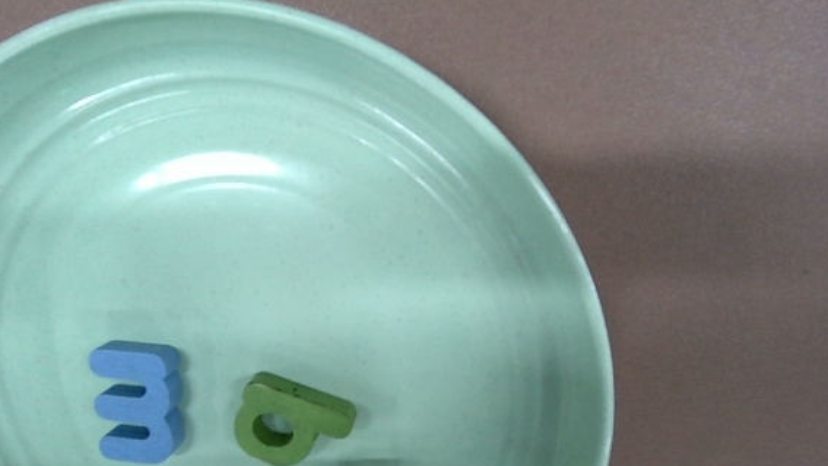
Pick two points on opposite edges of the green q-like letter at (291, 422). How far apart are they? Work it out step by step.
Real size ≈ 2.4 cm
Edge pixels: (277, 465), (305, 386)
Apparent size = √((305 - 277)² + (465 - 386)²) = 84 px
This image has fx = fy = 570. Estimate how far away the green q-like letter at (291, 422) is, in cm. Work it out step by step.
Distance = focal length · real size / apparent size = 570 · 2.4 / 84 = 16.3 cm
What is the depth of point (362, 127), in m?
0.141
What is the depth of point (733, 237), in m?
0.148
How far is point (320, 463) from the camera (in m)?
0.172
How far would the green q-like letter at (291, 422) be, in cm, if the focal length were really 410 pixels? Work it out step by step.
Distance = focal length · real size / apparent size = 410 · 2.4 / 84 = 11.7 cm
